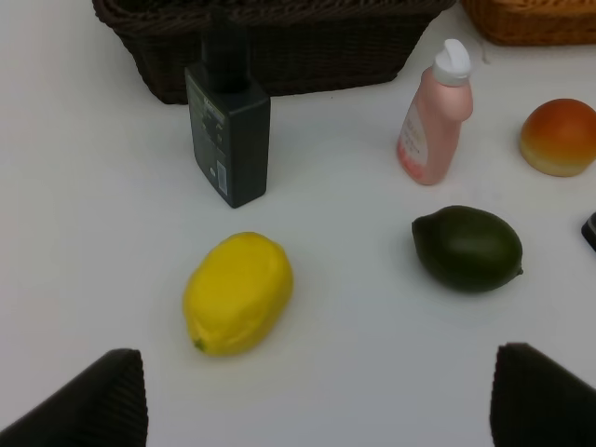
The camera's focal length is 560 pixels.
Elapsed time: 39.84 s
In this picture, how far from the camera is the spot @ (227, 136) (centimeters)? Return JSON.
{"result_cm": 39.2}
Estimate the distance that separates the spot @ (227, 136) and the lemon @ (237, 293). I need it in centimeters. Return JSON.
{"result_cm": 11.1}
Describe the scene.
Several small items are spread out on a pale surface, including bottles and fruit-like objects in yellow, green and orange-brown. A dark basket sits at the back, with part of an orange-brown object beside it. Black gripper tips show at the bottom corners.
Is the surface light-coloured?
Yes, it's pale.
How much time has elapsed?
39.84 s
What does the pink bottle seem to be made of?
It seems to be made of plastic.
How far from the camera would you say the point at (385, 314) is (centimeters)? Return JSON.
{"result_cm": 40.5}
